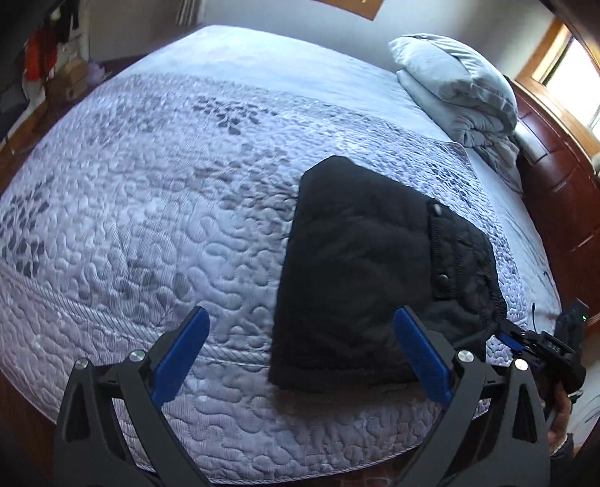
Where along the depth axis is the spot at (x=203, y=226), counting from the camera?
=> 25.8 centimeters
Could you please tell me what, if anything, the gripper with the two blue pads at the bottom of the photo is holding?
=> It isn't holding anything.
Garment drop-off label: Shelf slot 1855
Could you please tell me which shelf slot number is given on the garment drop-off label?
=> Shelf slot 1855
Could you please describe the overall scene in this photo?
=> The photo looks down on a bed with a quilted, patterned cover, and a folded black padded garment lies on top of it. Pale folded bedding rests near a dark reddish-brown headboard beside a bright window. Dark gripper jaws with blue pads are visible at the bottom, and another gripper-like device is held by a hand at the right.
